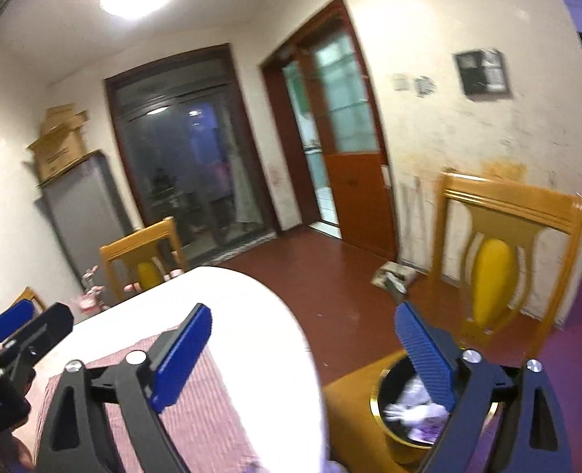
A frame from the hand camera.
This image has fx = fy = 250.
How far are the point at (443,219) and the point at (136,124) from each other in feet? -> about 9.6 ft
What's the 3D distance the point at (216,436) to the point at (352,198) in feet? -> about 6.7 ft
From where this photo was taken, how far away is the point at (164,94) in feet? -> about 7.3 ft
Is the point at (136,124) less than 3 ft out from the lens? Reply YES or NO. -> NO
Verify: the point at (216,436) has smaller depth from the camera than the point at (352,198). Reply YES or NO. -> YES
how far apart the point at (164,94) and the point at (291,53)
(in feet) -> about 4.8 ft
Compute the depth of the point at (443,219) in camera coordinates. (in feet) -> about 1.8 ft
